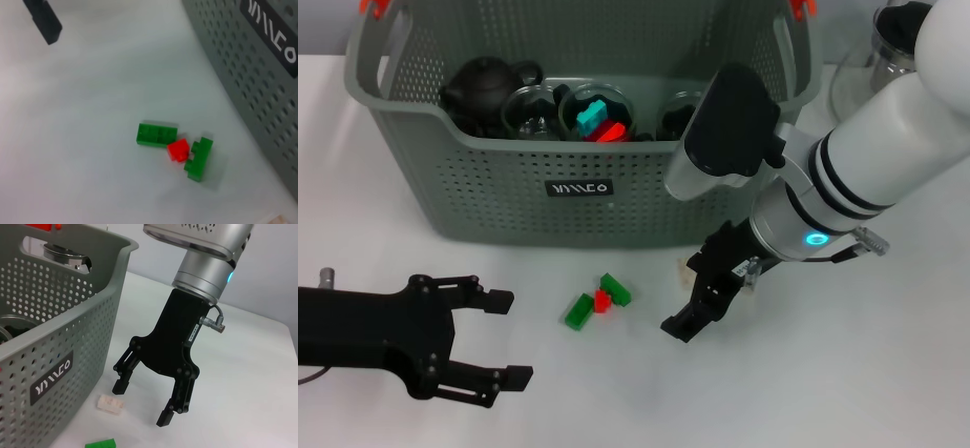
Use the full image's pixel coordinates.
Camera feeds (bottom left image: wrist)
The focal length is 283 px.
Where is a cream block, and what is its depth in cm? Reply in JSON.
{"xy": [110, 404], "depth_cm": 35.2}
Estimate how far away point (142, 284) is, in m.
0.807
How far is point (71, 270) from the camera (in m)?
0.395
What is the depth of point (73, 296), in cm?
40.9
